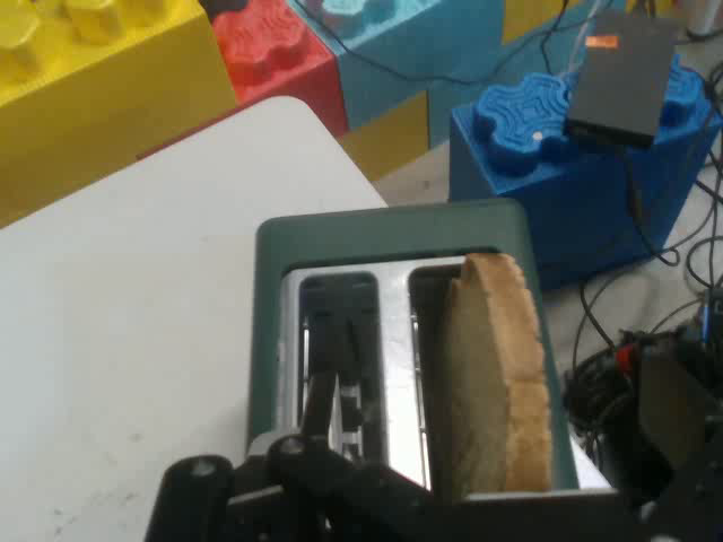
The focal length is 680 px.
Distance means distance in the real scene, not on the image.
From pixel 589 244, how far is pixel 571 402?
0.265 m

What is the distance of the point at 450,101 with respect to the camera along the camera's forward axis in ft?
3.754

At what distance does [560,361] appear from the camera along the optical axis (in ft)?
3.335

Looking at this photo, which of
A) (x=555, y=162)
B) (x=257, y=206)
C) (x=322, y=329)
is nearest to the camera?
(x=322, y=329)

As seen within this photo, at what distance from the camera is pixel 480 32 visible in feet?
3.502

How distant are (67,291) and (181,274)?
8.3 cm

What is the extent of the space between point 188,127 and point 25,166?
0.649ft

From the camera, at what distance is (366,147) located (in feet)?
3.660

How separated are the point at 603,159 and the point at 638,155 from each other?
0.041m

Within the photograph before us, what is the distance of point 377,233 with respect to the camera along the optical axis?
1.017ft

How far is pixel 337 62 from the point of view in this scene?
0.956 meters

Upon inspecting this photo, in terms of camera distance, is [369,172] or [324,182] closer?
[324,182]

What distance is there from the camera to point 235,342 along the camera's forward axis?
467 mm

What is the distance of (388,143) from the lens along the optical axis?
1138 mm

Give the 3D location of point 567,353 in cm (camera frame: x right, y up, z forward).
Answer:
(30.5, -12.5, 102.2)

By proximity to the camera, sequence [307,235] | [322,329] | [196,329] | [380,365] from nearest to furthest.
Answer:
1. [380,365]
2. [307,235]
3. [322,329]
4. [196,329]

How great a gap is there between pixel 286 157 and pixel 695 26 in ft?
3.750

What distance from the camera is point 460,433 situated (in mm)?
284

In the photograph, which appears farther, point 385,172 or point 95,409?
point 385,172

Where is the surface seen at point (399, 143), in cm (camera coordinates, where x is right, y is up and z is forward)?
(6.2, 21.4, 115.2)

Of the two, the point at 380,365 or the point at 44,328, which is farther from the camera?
the point at 44,328

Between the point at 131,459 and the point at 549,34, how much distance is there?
3.248 ft

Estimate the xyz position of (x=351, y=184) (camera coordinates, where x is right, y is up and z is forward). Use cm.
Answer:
(-0.8, 6.7, 52.9)
